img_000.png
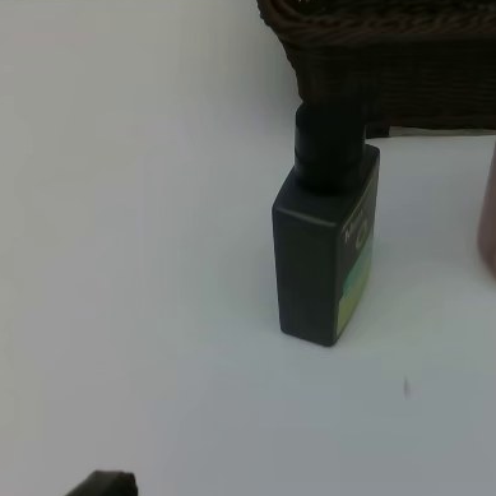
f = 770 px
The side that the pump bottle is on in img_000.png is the right.
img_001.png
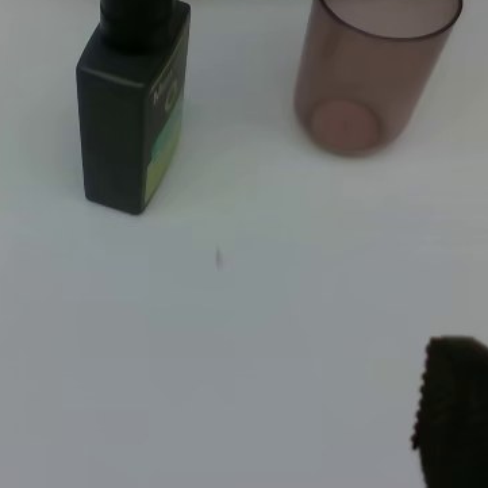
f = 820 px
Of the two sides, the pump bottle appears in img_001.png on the left.
